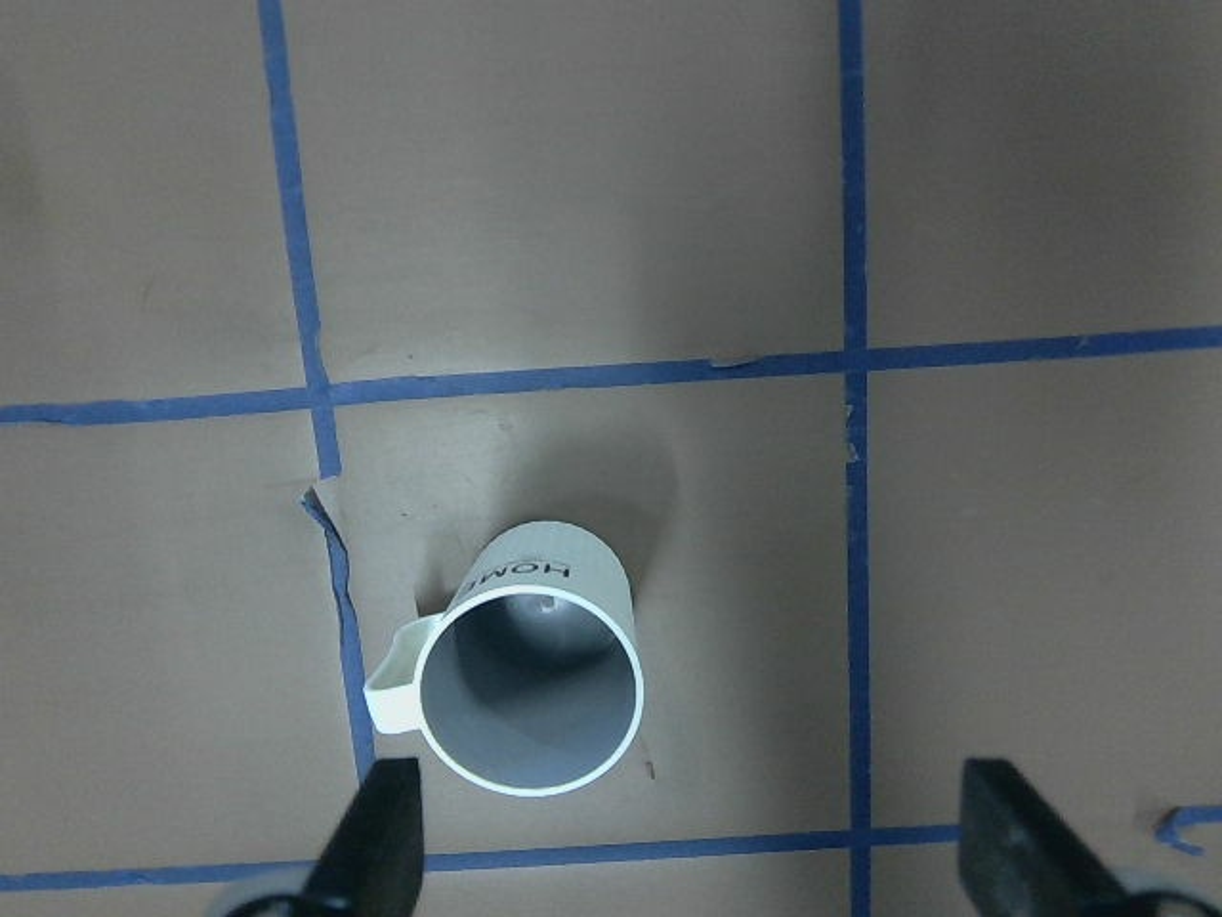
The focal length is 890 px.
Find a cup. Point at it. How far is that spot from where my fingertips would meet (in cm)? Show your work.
Where the fingertips would meet: at (684, 779), depth ≈ 16.0 cm
Cup: at (520, 682), depth ≈ 38.6 cm
Forward = object depth - fingertip depth = 38.6 - 16.0 = 22.6 cm
Right of the fingertips ≈ -5.4 cm
Down from the fingertips ≈ 3.9 cm
Total distance = √(forward² + right² + down²) = √(22.6² + (-5.4)² + 3.9²) = 23.6 cm
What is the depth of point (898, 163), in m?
0.353
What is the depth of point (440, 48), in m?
0.341
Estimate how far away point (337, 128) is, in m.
0.347
